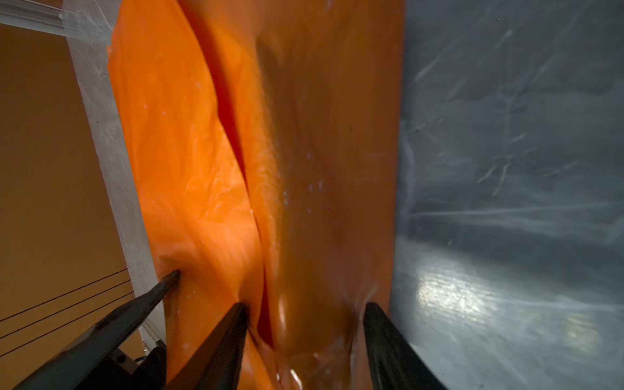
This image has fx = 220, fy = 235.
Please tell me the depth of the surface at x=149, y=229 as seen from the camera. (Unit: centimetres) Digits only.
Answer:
14
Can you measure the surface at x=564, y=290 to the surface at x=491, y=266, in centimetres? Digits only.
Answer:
2
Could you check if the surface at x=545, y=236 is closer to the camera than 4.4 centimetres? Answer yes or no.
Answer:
No.
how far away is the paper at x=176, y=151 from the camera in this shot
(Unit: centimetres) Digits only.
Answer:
9
